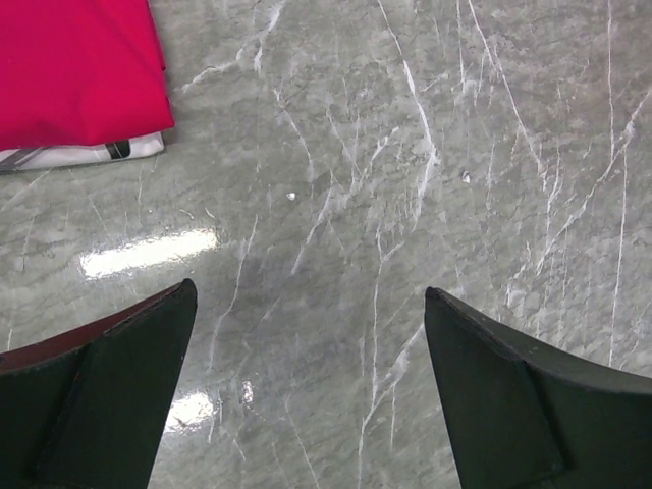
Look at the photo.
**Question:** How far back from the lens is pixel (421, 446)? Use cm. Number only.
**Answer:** 37

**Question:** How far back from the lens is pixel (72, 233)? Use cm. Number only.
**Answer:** 30

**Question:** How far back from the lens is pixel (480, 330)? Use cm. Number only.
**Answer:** 10

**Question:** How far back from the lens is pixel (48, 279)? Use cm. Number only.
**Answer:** 29

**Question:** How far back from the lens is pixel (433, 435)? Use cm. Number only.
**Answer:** 37

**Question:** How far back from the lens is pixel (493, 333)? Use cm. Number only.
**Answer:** 10

